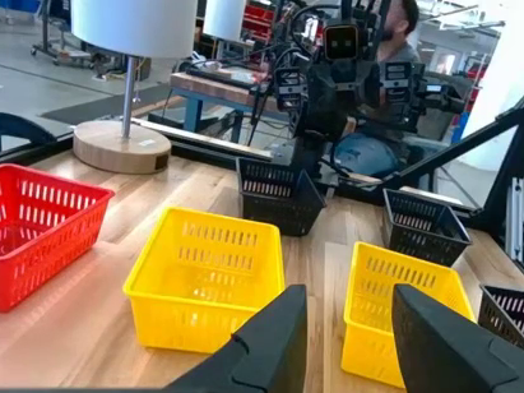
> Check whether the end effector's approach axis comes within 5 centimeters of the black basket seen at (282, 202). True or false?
False
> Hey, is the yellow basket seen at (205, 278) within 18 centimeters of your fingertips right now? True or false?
False
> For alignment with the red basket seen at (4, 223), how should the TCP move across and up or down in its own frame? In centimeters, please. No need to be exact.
Left: 31 centimeters, down: 7 centimeters
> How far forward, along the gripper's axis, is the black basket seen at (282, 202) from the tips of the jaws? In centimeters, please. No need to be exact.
About 42 centimeters
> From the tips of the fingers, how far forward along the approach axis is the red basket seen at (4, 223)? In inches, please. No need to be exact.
About 11 inches
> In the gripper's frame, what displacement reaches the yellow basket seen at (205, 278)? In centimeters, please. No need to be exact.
Left: 12 centimeters, down: 13 centimeters, forward: 27 centimeters
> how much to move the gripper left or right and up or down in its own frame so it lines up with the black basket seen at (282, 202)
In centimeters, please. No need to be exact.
Left: 6 centimeters, down: 9 centimeters
